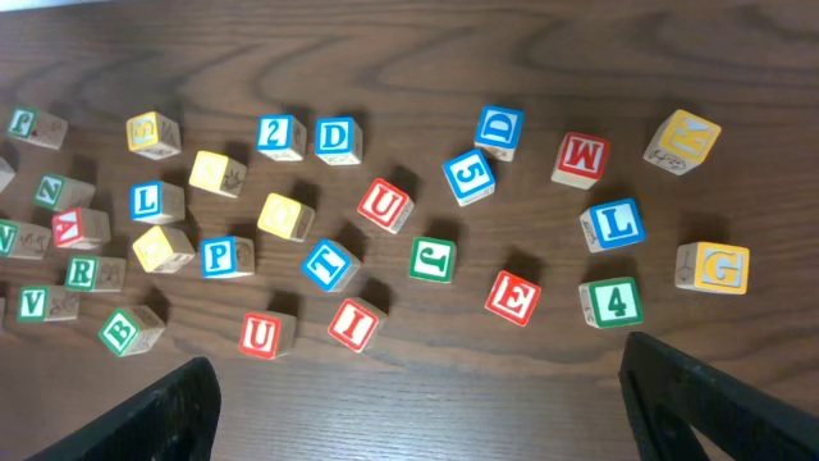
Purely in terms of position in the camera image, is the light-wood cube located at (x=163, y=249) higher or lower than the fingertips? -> The light-wood cube located at (x=163, y=249) is higher in the camera image.
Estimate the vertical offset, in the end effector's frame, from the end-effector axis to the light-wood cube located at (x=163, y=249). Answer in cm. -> For the arm to point straight at the light-wood cube located at (x=163, y=249), its up/down shift in the gripper's frame is 8.7 centimetres down.
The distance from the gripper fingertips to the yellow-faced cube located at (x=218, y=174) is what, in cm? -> The separation between the fingertips and the yellow-faced cube located at (x=218, y=174) measures 30.4 centimetres.
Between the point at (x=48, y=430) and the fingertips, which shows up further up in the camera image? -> The fingertips are further up in the camera image.
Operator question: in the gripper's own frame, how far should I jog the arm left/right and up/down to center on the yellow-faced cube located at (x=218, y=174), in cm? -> The alignment correction needed for the yellow-faced cube located at (x=218, y=174) in the end effector's frame is 15.7 centimetres left and 3.1 centimetres down.
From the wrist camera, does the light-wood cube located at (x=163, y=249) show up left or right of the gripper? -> With respect to the fingers, the light-wood cube located at (x=163, y=249) is located on the left.
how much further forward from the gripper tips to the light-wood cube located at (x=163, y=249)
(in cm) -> Measured along the approach axis, the fingertips are short of the light-wood cube located at (x=163, y=249) by 23.2 centimetres.
